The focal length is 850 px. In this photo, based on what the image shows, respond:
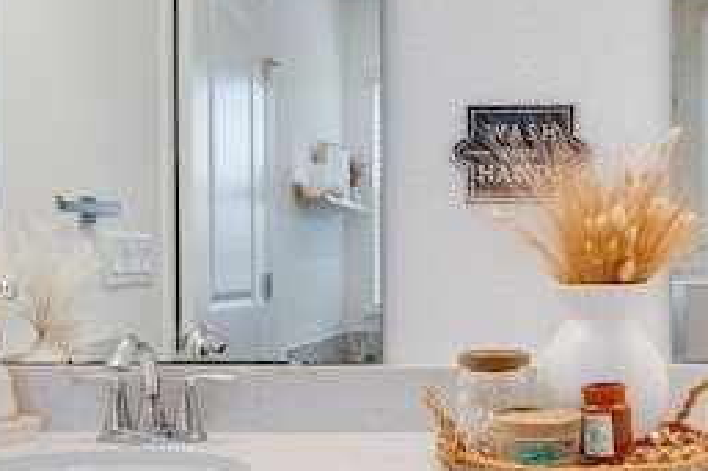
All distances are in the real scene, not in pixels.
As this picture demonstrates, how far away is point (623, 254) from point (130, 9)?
87 cm

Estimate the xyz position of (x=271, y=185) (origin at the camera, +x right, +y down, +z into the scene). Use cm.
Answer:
(-12, -7, 140)

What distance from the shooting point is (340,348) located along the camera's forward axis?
1.33 metres

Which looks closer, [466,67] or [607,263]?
[607,263]

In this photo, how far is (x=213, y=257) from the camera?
4.61 feet

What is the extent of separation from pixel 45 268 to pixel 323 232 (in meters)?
0.41

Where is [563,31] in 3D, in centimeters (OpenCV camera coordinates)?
(32, -31, 129)

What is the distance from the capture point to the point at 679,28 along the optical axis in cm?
125

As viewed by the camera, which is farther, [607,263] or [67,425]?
[67,425]

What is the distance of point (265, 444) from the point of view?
127 centimetres

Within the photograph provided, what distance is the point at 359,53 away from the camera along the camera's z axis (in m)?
1.36

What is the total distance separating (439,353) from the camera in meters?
1.32

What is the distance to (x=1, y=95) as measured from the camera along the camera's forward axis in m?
1.47

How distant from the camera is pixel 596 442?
3.14 ft

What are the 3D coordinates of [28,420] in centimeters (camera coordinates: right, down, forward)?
(-46, 27, 136)

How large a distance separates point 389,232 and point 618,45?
0.45 m

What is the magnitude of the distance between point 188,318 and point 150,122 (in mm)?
312

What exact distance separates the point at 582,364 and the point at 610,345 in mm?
44

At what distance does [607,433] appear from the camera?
956 mm

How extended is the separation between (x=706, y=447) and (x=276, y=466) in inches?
21.7
